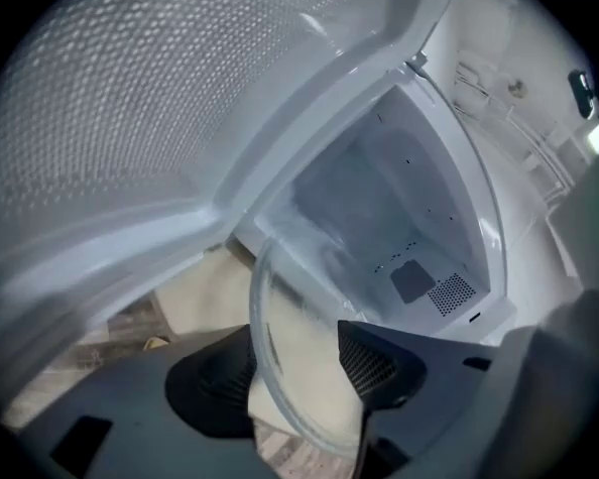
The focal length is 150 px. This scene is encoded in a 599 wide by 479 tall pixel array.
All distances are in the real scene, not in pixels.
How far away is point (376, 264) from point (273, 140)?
39.2 centimetres

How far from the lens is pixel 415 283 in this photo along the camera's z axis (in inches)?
9.87

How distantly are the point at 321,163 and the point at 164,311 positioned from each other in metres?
0.349

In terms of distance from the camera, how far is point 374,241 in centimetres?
38.2

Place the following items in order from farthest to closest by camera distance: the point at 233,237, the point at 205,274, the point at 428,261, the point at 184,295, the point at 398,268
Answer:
the point at 398,268
the point at 428,261
the point at 233,237
the point at 205,274
the point at 184,295

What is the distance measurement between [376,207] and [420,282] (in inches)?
7.88

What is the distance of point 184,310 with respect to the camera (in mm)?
94

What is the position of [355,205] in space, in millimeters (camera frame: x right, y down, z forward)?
(139, -86, 363)

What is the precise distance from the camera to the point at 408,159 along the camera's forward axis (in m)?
0.185

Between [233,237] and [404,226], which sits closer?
[233,237]

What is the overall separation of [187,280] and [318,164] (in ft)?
1.020

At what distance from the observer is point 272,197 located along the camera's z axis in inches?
5.30

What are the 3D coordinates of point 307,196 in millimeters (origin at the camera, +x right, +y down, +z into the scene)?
(19, -107, 369)

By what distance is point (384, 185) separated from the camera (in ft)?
1.024

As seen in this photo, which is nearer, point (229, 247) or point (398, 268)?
point (229, 247)

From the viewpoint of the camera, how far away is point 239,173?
0.309 feet

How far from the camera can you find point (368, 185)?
0.336 metres

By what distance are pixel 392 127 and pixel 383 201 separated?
0.717 ft

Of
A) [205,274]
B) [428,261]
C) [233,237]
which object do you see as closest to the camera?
[205,274]

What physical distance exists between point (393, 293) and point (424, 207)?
0.186m

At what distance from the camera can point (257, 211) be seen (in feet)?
0.455

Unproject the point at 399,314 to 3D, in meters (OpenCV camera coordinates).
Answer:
(0.185, 0.135, 0.232)

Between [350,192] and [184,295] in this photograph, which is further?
[350,192]
